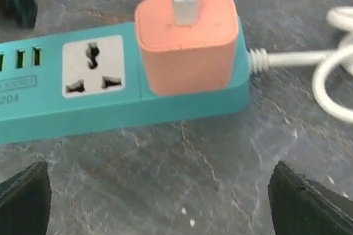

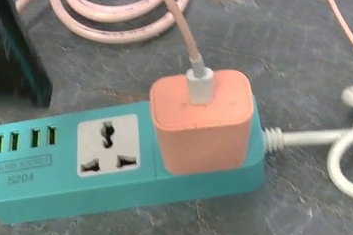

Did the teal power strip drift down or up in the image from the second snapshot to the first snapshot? Up.
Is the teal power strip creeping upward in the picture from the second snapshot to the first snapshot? Yes.
